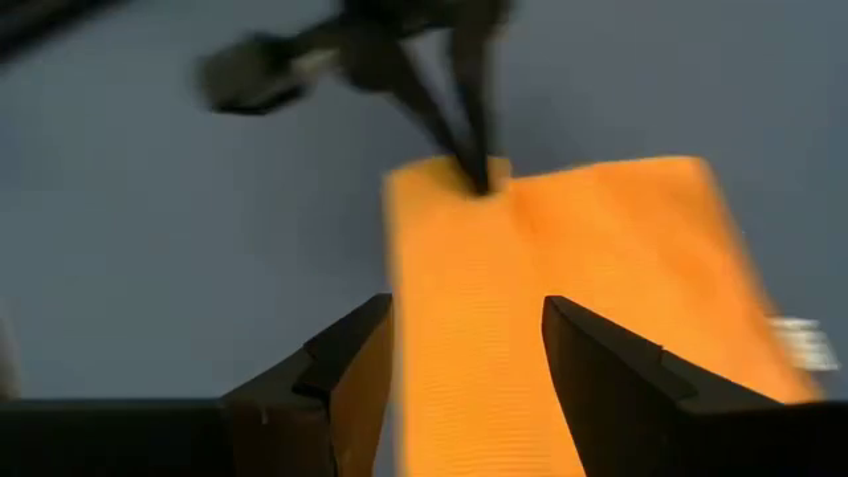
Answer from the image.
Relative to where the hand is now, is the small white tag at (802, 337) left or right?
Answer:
Right, that's it.
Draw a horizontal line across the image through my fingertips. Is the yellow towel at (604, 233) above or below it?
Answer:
The yellow towel at (604, 233) appears above the fingertips in the image.
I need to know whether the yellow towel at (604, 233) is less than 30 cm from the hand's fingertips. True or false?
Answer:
True
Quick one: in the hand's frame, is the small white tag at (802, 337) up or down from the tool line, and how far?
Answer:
Move the gripper 4.6 cm down.
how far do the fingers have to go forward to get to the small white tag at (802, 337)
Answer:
Something like 6.0 cm.
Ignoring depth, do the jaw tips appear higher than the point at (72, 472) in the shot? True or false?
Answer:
True.
